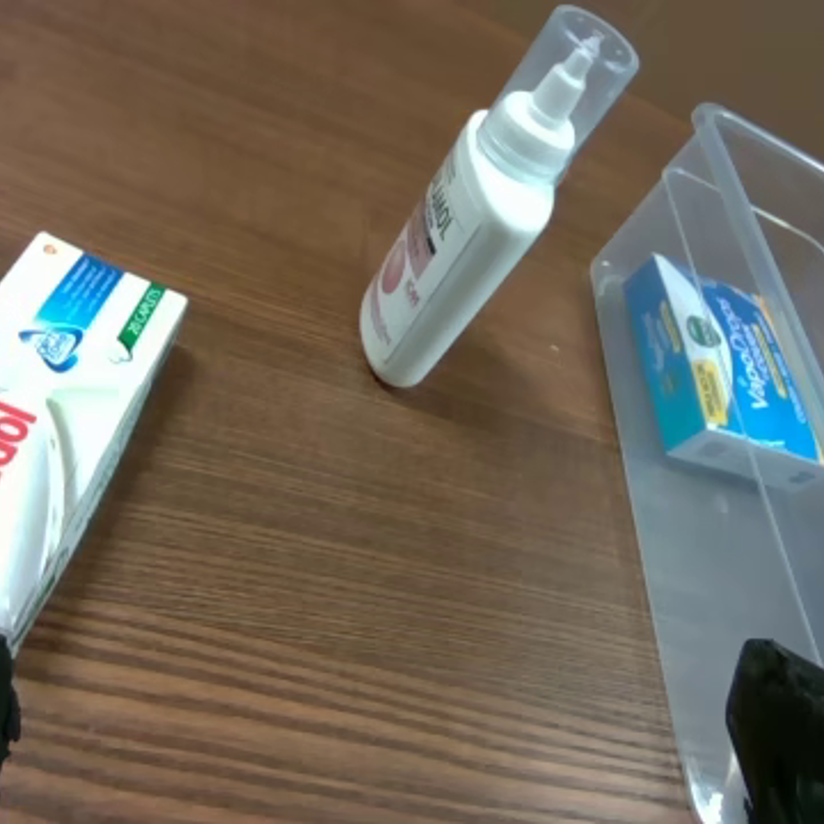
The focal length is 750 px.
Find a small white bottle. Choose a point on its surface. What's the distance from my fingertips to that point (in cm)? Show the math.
Where the fingertips would meet: pixel (370, 676), depth: about 9.5 cm
Small white bottle: pixel (484, 209), depth: about 23.2 cm
Ahead = object depth - fingertip depth = 23.2 - 9.5 = 13.7 cm
Right of the fingertips: about 3.4 cm
Down from the fingertips: about -9.7 cm
Straight-line distance = sqrt(ahead^2 + right^2 + down^2) = sqrt(13.7^2 + 3.4^2 + (-9.7)^2) = 17.1 cm
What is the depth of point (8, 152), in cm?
28.3
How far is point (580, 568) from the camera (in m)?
0.290
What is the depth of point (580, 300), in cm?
39.7
